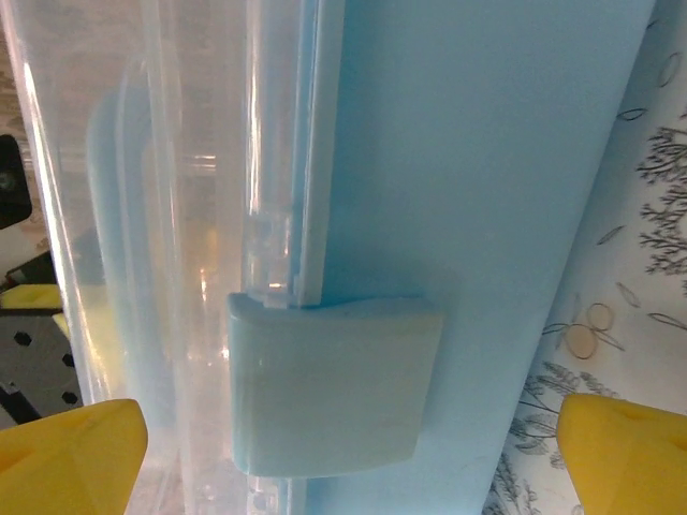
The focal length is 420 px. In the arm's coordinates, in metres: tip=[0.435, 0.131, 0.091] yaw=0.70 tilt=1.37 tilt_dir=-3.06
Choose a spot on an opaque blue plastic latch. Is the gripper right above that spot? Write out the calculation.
Opaque blue plastic latch: at (330, 359)
Going straight down, the gripper lands at: (352, 416)
Offset right in the picture ≈ 0.012 m (measured parallel to the ground, though from here the point appears left of the landing spot)
Offset up in the picture ≈ 0.013 m
Picture right, in the arm's axes = (cos(yaw), sin(yaw)) = (cos(0.70), sin(0.70)) = (0.765, 0.644)
Picture up, in the arm's axes = (-sin(yaw), cos(yaw)) = (-0.644, 0.765)
Move = offset right * picture right + offset up * picture up = 0.012 * (0.765, 0.644) + 0.013 * (-0.644, 0.765) = (0.001, 0.018) m
Target = tip + move = (0.435, 0.131) + (0.001, 0.018) = (0.436, 0.149) m
Length of the move = sqrt(0.001^2 + 0.018^2) = 0.018 m
Lined up (within 0.02 m)? 0.018 < 0.02, so yes
